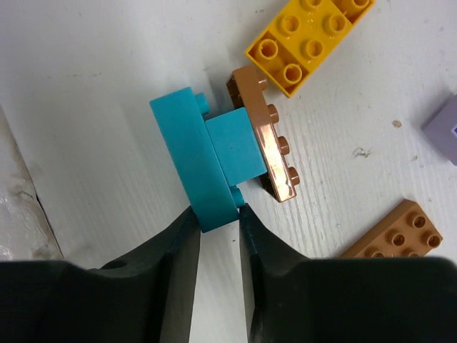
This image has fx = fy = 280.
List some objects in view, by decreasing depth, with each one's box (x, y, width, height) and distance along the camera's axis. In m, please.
brown toy brick: [340, 199, 103, 59]; 0.165 m
yellow toy brick: [245, 0, 130, 97]; 0.135 m
brown toy brick: [227, 66, 73, 136]; 0.123 m

